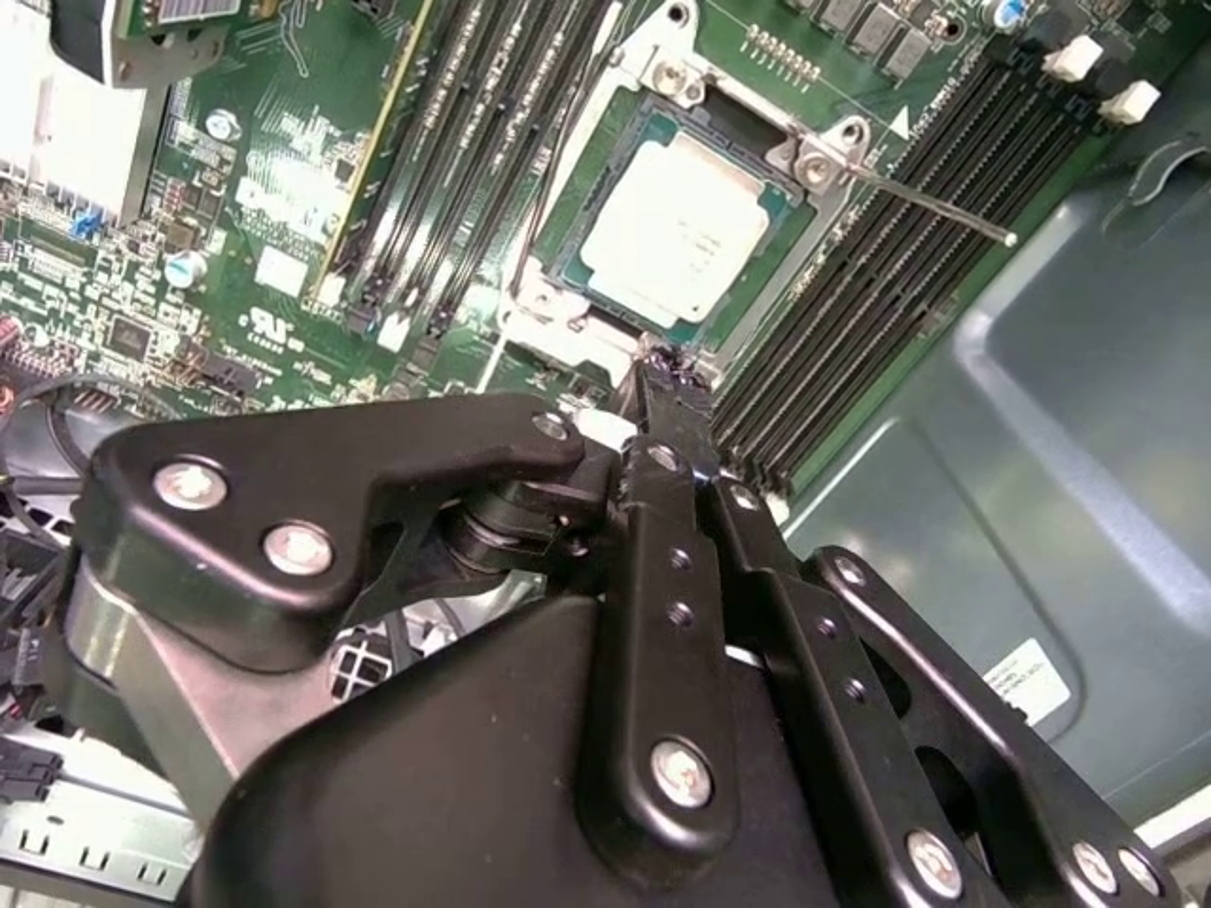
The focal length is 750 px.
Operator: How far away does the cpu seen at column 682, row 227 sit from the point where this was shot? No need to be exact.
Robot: roughly 21 centimeters
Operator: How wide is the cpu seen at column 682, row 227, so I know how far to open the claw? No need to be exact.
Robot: roughly 4 centimeters
